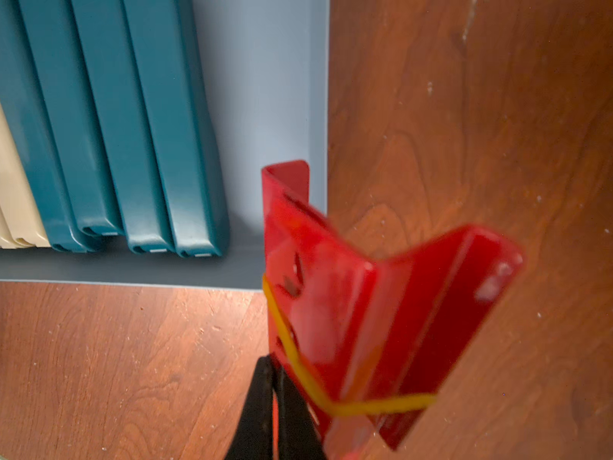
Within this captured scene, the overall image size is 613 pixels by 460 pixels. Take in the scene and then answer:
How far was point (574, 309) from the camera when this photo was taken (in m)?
0.186

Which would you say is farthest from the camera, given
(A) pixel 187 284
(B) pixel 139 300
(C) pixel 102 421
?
(C) pixel 102 421

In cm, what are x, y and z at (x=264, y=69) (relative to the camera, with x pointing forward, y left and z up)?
(15.2, 2.6, 8.9)

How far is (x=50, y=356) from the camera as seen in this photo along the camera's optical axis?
218 mm

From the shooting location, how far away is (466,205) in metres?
0.171

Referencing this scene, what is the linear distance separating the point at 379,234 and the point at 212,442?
234 mm

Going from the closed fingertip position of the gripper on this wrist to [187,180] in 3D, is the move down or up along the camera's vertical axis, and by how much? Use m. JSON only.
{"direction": "up", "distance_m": 0.075}

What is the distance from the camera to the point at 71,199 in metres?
0.140

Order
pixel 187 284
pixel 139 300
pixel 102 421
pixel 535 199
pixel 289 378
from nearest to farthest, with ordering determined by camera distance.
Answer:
pixel 289 378 < pixel 187 284 < pixel 535 199 < pixel 139 300 < pixel 102 421

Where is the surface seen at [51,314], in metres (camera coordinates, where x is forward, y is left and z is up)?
(0.206, 0.225, -0.069)

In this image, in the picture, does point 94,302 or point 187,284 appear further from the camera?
point 94,302

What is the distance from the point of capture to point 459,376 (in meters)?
0.203

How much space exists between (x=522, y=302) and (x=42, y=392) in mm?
416

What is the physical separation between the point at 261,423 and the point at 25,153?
19.0cm

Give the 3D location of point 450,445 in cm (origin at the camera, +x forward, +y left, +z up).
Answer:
(22.0, -11.4, -16.1)

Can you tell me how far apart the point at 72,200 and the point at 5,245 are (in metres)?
0.072

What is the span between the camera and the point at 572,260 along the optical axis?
0.177 m

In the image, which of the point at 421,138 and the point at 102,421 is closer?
the point at 421,138

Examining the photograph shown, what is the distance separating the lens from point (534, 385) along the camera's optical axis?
202 mm

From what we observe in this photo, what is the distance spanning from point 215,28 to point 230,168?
76 millimetres

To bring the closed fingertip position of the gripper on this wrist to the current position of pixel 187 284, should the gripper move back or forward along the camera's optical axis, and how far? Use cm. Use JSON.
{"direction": "forward", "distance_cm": 5.1}

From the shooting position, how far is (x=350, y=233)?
17.8 centimetres

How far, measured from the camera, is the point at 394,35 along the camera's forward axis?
5.87 inches

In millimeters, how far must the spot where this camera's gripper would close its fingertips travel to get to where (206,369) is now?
153

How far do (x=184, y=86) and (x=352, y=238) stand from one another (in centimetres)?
12.9

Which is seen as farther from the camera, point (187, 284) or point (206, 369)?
point (206, 369)

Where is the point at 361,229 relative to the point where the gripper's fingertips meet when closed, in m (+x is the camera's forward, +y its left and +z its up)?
(0.082, -0.044, 0.051)
